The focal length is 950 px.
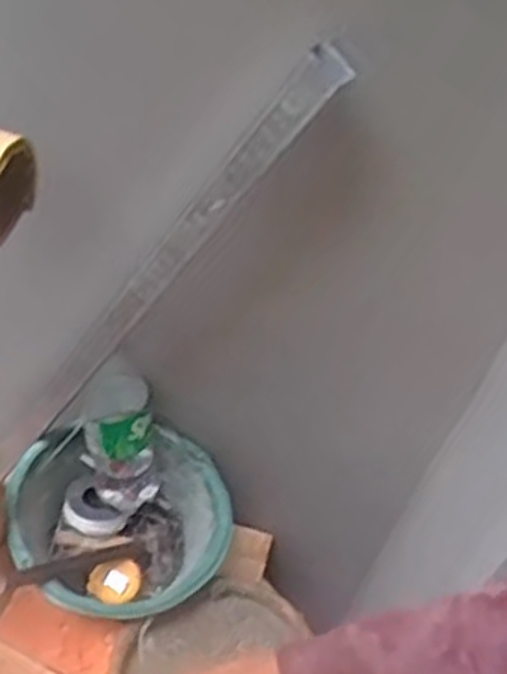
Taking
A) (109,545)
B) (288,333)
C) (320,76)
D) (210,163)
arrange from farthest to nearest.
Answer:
(109,545)
(288,333)
(210,163)
(320,76)

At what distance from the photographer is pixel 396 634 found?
19.42 inches

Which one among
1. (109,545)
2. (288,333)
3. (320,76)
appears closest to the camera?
(320,76)

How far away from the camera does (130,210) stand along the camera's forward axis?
2.837ft

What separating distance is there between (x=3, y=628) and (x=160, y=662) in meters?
0.22

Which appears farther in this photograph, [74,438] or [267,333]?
[74,438]

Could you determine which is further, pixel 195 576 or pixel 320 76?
pixel 195 576

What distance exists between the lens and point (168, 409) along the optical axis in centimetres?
115.7

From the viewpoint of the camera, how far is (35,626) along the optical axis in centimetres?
117.0

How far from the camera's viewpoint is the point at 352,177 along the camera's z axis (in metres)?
0.84

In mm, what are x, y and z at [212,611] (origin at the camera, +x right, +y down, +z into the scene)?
(-48, 337, 1139)

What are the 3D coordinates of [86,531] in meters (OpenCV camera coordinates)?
(-0.214, 0.249, 1.192)

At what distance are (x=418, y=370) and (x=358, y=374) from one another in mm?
65

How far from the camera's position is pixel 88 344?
3.281ft

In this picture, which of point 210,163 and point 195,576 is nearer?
point 210,163

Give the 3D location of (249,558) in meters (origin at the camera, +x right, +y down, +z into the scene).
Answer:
(-0.003, 0.314, 1.331)

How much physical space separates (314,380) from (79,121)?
0.42 m

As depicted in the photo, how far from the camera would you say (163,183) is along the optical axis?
2.728 feet

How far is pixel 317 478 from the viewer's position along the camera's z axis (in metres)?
1.22

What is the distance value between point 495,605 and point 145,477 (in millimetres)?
776

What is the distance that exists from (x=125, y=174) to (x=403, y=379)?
0.39 metres

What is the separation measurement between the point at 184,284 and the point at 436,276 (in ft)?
0.81

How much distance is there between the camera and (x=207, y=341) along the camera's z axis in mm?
1072
